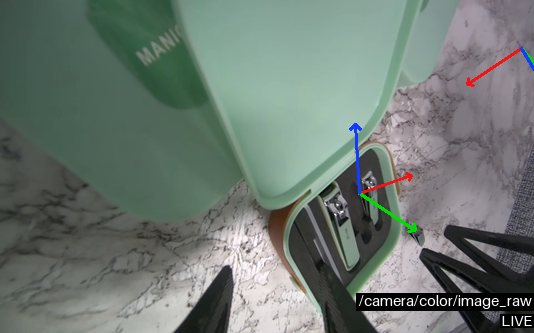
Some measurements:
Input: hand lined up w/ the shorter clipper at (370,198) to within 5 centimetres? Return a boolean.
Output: false
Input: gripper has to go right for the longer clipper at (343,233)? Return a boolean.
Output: true
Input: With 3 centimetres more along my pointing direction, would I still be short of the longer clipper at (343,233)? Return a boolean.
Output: true
